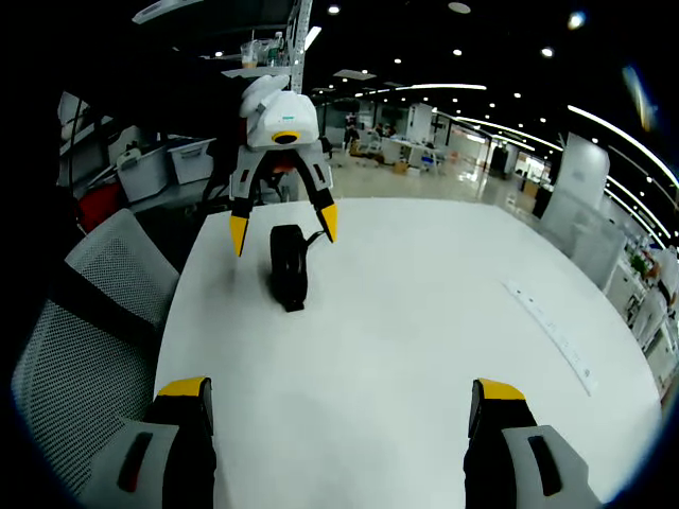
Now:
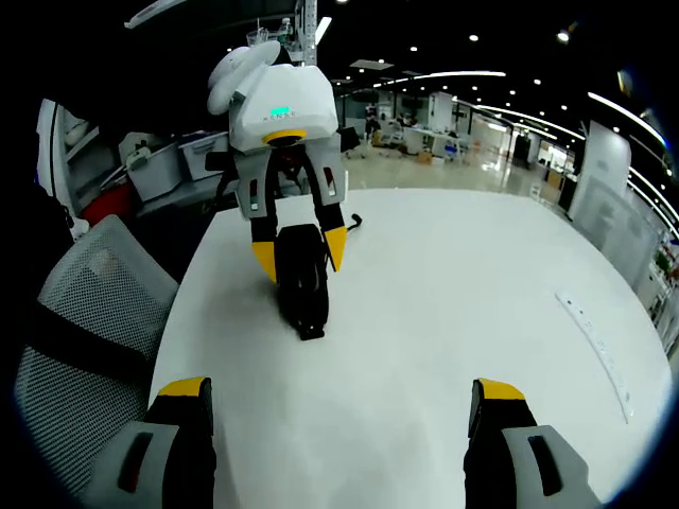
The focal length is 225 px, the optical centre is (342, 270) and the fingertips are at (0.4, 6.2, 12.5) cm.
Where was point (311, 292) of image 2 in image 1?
[295, 273]
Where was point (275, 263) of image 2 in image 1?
[270, 250]
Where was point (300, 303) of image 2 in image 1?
[288, 283]
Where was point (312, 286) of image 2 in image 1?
[296, 269]
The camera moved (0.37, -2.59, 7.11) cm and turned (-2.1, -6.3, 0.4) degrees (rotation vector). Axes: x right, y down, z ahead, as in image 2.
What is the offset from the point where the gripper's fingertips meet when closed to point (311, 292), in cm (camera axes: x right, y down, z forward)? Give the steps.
Same point in image 1: (295, 273)
Lens distortion: small
Without the rotation = (295, 273) rotated by (2.1, 6.3, -0.4) degrees = (320, 265)
Disparity in y = 265 - 292 = -27 px
Pixels from centre = 265 - 270 = -5 px
Depth = (focal length · move down - pixels from centre · move ahead) / disparity = (225 · (-2.59) - (-5) · 7.11) / (-27) = (-582.75 - (-35.55)) / (-27) = -547.2 / (-27) = 20.3 cm
Right of the camera = (x - centre x) · depth / focal length = (311 - 342) · 20.3 / 225 = -2.8 cm
Down from the camera = (y - centre y) · depth / focal length = (292 - 270) · 20.3 / 225 = 2.0 cm
Offset = (right, down, depth) - fingertips = (-2.8, 2.0, 20.3) - (0.4, 6.2, 12.5) = (-3.2, -4.2, 7.8) cm
Between the fingers? no
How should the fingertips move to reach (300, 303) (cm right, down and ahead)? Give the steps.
Same point in image 1: (288, 283)
Lens distortion: small
Without the rotation = (288, 283) rotated by (2.1, 6.3, -0.4) degrees = (314, 275)
Disparity in y = 275 - 303 = -28 px
Pixels from centre = 275 - 270 = 5 px
Depth = (focal length · move down - pixels from centre · move ahead) / disparity = (225 · (-2.59) - 5 · 7.11) / (-28) = (-582.75 - 35.55) / (-28) = -618.3 / (-28) = 22.1 cm
Right of the camera = (x - centre x) · depth / focal length = (300 - 342) · 22.1 / 225 = -4.1 cm
Down from the camera = (y - centre y) · depth / focal length = (303 - 270) · 22.1 / 225 = 3.2 cm
Offset = (right, down, depth) - fingertips = (-4.1, 3.2, 22.1) - (0.4, 6.2, 12.5) = (-4.5, -3.0, 9.6) cm
Between the fingers? no
